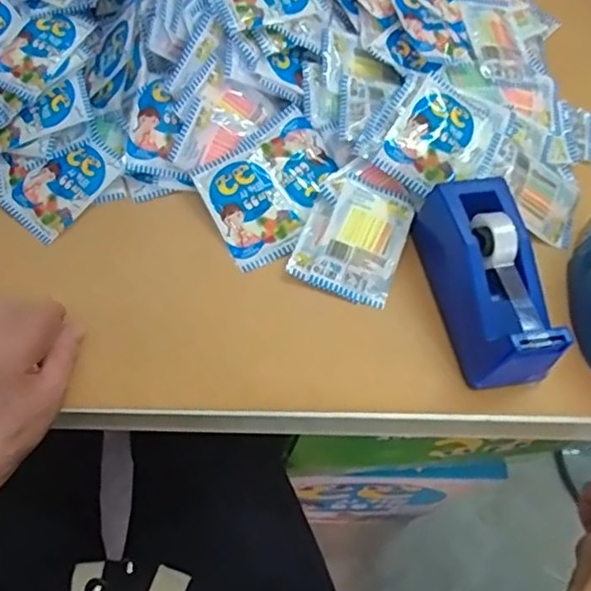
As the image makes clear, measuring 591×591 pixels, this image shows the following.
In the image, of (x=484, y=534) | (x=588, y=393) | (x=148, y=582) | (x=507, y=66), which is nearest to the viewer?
(x=148, y=582)

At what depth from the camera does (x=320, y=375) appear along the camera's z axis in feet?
1.65

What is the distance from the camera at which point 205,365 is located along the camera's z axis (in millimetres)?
496

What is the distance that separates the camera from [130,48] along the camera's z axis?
0.49m

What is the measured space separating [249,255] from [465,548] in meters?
0.83

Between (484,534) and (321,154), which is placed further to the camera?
(484,534)

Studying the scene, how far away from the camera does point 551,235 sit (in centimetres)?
56.6

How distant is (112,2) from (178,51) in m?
0.09

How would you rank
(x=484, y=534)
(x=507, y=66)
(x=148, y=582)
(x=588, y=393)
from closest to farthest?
(x=148, y=582) < (x=588, y=393) < (x=507, y=66) < (x=484, y=534)

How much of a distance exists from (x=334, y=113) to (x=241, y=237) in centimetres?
14.5

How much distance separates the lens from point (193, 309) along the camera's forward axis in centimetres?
49.6

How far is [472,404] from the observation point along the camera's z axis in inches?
19.47

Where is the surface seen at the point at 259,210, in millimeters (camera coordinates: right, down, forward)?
(-32, -75, 526)

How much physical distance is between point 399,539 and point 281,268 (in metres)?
0.83

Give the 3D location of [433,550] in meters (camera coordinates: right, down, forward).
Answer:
(0.233, 0.442, 1.148)

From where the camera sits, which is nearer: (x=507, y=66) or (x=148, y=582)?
(x=148, y=582)

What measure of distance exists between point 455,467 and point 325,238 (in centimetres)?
36.3

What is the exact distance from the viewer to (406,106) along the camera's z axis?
53.1 centimetres

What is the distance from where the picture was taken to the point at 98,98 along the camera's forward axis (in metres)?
0.52

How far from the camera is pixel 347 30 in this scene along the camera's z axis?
22.78 inches

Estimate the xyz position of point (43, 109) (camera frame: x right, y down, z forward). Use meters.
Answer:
(-0.227, -0.168, 0.513)

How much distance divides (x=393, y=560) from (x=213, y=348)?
32.96 inches

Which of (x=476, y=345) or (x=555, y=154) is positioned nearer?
(x=476, y=345)
